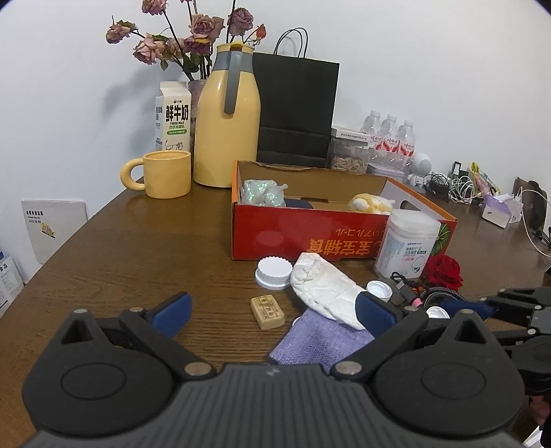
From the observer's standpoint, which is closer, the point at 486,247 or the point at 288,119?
the point at 486,247

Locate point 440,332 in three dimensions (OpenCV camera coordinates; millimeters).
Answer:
(64, 39, 78)

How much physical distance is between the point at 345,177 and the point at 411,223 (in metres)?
0.265

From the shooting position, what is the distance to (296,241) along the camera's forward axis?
290 millimetres

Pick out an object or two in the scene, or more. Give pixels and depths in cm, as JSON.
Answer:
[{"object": "red cardboard box", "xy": [310, 237], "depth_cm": 29.0}, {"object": "white canister", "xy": [406, 246], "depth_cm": 25.8}, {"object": "yellow jug", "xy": [226, 116], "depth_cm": 45.8}, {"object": "purple cloth", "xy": [320, 341], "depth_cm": 18.6}, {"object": "small wooden block", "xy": [268, 312], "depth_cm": 21.2}, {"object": "white cloth pouch", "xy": [324, 286], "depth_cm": 24.2}]

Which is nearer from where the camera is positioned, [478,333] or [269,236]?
[478,333]

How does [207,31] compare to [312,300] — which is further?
[207,31]

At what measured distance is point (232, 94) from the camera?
1.370ft

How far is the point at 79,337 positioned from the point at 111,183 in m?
0.854

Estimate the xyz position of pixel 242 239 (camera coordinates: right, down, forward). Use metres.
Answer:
(-0.034, 0.010, 0.282)

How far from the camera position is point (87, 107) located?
61.8cm

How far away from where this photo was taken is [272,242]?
28.8cm

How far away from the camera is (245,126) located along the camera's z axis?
0.486 metres

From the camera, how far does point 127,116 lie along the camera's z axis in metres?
0.656

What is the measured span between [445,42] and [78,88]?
4.246 ft

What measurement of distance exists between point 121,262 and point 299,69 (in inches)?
22.86

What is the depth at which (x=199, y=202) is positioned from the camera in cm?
44.8

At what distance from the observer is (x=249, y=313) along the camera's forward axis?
22.6cm
